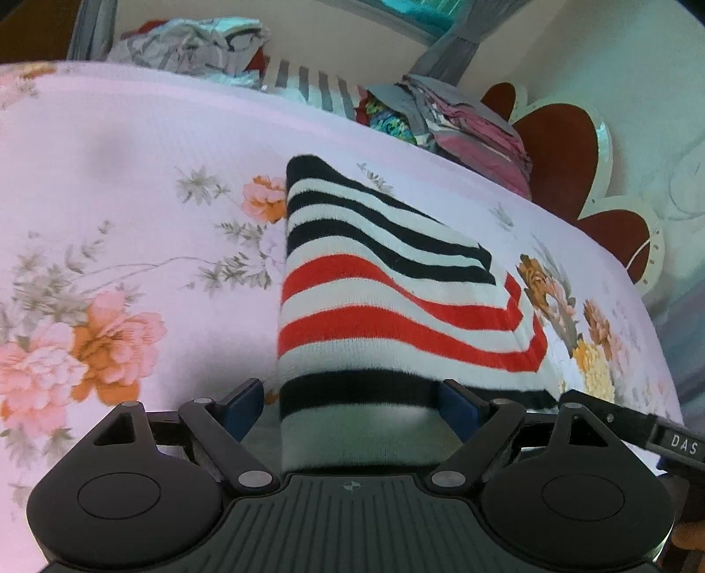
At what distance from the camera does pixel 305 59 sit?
131.0 centimetres

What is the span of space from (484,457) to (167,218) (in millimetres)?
245

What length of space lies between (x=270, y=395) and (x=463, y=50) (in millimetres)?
1911

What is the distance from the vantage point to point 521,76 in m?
1.369

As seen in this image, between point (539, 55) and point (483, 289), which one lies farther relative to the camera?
point (539, 55)

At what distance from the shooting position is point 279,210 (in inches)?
10.46

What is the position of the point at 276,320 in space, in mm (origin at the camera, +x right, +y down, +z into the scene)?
(-52, 9, 211)

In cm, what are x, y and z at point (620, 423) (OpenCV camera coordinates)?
(16.6, 7.3, 14.7)

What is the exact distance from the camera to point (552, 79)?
3.875 feet

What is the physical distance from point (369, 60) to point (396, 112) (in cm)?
70.9

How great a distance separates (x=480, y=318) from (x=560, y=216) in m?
1.192

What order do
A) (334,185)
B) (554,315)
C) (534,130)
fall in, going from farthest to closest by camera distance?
1. (534,130)
2. (554,315)
3. (334,185)

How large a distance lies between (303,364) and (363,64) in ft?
5.876

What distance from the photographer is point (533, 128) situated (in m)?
1.218

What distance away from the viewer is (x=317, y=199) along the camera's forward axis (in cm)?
22.6

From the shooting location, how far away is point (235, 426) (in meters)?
0.106

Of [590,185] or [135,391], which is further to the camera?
[590,185]

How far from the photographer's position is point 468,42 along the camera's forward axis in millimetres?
1251

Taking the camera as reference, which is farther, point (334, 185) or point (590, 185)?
point (590, 185)

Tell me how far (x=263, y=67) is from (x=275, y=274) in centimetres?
127.8

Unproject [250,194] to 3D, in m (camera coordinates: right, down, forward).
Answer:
(-0.090, -0.097, 0.261)

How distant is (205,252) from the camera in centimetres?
21.3

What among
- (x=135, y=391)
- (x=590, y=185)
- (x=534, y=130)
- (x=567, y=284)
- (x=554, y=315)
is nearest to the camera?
(x=135, y=391)
